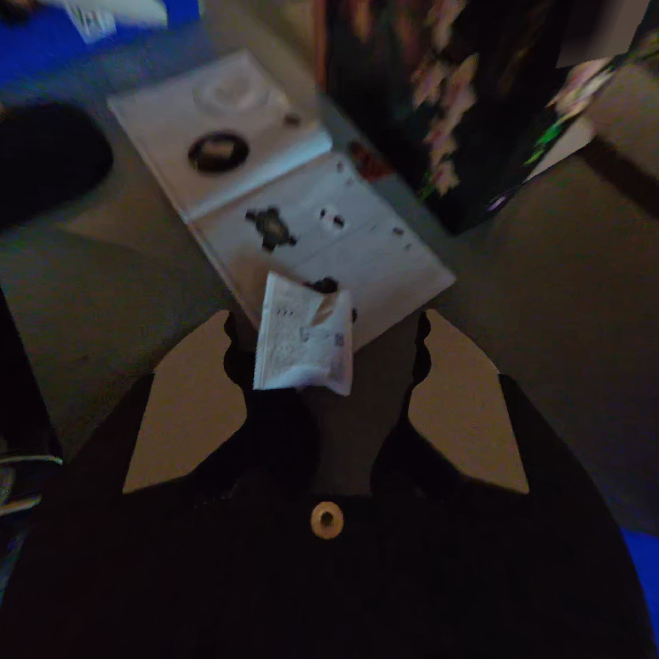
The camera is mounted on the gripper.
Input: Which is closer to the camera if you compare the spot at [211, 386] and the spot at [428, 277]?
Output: The spot at [211, 386]
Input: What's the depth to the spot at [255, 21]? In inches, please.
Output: About 14.6 in
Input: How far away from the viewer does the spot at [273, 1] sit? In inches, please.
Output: About 15.2 in
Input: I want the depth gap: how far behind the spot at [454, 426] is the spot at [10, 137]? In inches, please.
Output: About 8.0 in
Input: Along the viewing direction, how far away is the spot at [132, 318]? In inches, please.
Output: About 9.2 in
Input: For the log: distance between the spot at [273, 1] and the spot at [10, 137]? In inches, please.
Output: About 14.7 in
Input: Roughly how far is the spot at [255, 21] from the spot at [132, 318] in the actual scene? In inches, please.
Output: About 16.9 in
